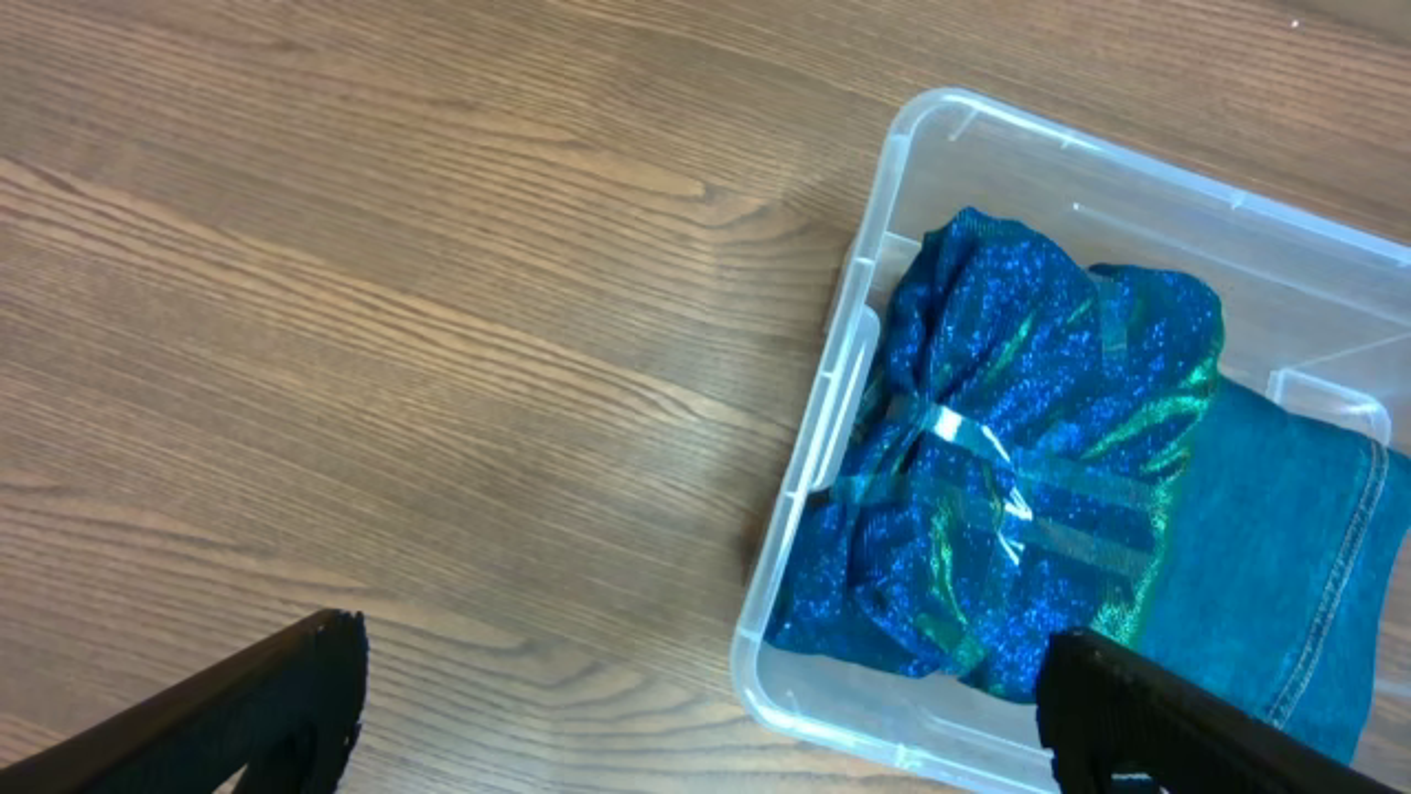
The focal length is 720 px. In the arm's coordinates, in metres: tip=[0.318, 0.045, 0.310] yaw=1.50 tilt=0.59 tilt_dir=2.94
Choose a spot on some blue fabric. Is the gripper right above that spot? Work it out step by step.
Blue fabric: pixel (1074, 488)
Where the gripper would land: (660, 526)
Gap right in the image ~ 0.182 m
Gap up in the image ~ 0.022 m
Image right, in the arm's axes = (cos(yaw), sin(yaw)) = (cos(1.50), sin(1.50)) = (0.071, 0.997)
Image up, in the arm's axes = (-sin(yaw), cos(yaw)) = (-0.997, 0.071)
Move = gap right * image right + gap up * image up = 0.182 * (0.071, 0.997) + 0.022 * (-0.997, 0.071) = (-0.009, 0.183) m
Target = tip + move = (0.318, 0.045) + (-0.009, 0.183) = (0.309, 0.228) m
Distance to move = sqrt((-0.009)**2 + 0.183**2) = 0.183 m
Lined up (within 0.02 m)? 0.183 >= 0.02, so no
